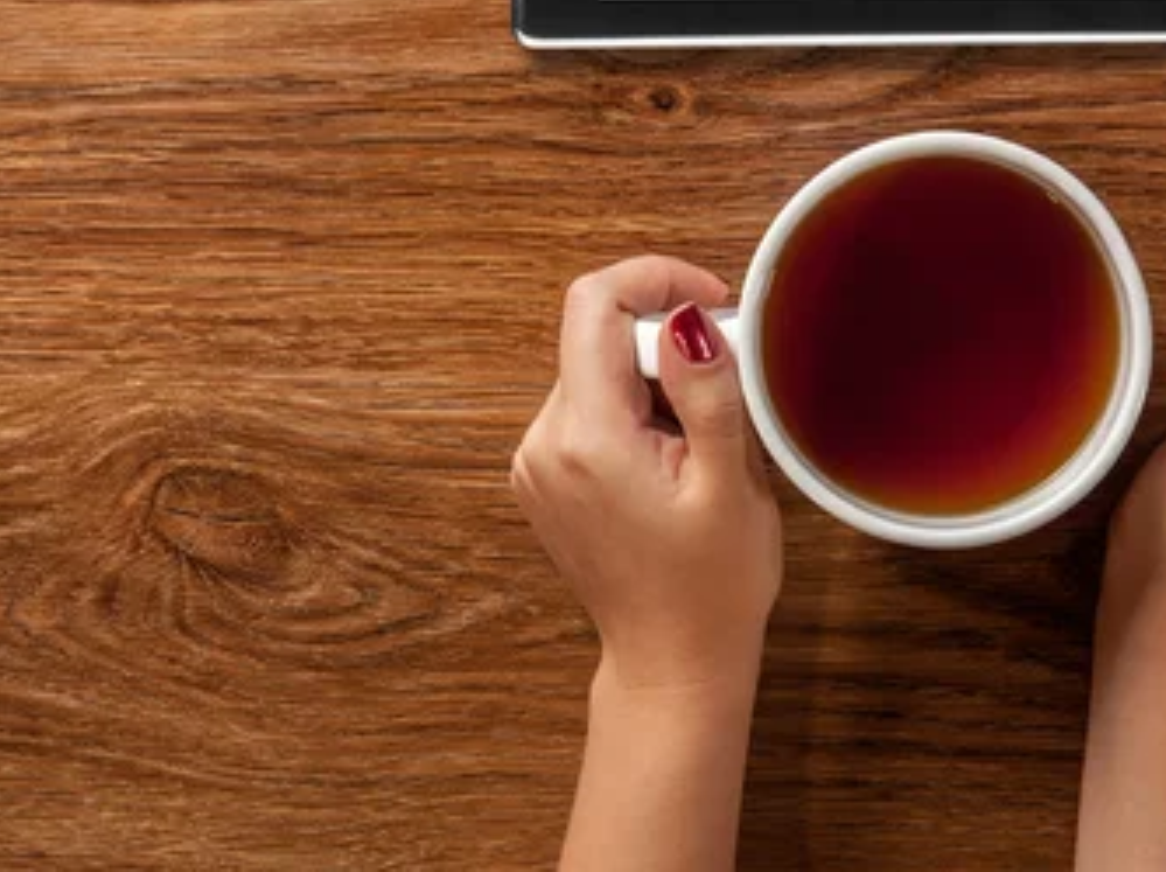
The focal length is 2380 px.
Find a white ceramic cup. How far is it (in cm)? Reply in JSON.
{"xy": [1017, 506], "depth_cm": 53.4}
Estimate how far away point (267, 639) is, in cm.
58.6
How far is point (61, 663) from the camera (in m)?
0.59
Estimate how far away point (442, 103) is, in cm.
58.6
